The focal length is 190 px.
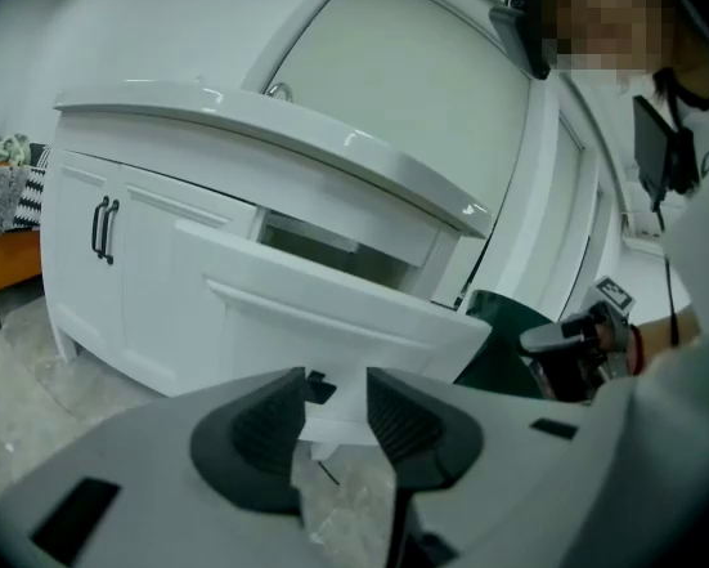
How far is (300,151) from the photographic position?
227 millimetres

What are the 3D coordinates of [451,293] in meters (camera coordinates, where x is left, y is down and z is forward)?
(-0.624, 0.062, 1.188)

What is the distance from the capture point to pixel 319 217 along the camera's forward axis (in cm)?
27.6

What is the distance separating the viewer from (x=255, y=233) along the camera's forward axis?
0.885 feet

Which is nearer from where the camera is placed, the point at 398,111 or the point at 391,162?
the point at 391,162

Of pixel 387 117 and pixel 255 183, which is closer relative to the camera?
pixel 255 183

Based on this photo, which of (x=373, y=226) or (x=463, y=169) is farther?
(x=463, y=169)

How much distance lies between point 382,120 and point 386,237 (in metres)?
0.846

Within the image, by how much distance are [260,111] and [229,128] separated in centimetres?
5.6

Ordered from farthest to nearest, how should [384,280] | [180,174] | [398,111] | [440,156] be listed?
[440,156], [398,111], [384,280], [180,174]

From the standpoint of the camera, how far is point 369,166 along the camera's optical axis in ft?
0.747

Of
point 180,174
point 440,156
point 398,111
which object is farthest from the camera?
point 440,156

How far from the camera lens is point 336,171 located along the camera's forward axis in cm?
25.7

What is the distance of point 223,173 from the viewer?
221 millimetres

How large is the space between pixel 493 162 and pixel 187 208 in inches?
58.22

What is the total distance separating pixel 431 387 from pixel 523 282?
4.748 feet

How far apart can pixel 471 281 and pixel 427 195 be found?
3.831 feet

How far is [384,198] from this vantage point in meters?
0.286

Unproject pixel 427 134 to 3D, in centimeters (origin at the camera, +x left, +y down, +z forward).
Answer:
(-39.1, -77.0, 81.7)

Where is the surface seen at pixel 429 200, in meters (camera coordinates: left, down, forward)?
(-0.109, -0.120, 0.257)

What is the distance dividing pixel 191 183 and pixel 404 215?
34.3cm

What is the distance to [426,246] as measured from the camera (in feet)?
1.073

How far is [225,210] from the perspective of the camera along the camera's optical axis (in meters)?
0.240
